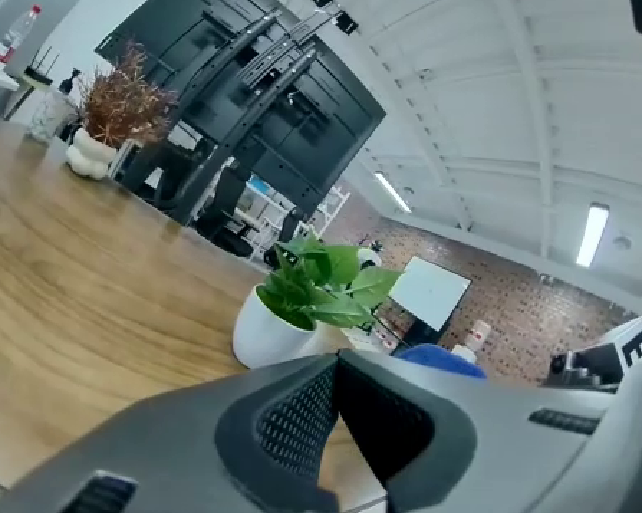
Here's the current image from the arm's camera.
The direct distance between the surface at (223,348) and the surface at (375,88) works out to 311cm.
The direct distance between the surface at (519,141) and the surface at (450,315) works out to 238cm.
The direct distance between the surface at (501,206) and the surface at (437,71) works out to 220cm.
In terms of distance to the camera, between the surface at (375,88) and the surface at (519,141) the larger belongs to the surface at (375,88).
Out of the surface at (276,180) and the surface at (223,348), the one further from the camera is the surface at (276,180).
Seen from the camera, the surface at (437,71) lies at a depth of 156cm.
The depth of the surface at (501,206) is 261cm.
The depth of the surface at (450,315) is 276cm.
